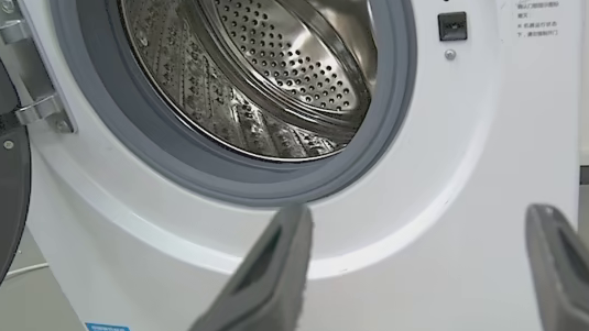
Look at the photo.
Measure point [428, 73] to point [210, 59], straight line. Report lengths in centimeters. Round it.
approx. 50 cm
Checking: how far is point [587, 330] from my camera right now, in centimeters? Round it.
approx. 7 cm
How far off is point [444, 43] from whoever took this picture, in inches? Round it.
approx. 17 in
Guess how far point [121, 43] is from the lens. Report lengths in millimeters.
approx. 608 mm
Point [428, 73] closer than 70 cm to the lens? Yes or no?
yes
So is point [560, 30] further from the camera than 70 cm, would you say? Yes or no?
no
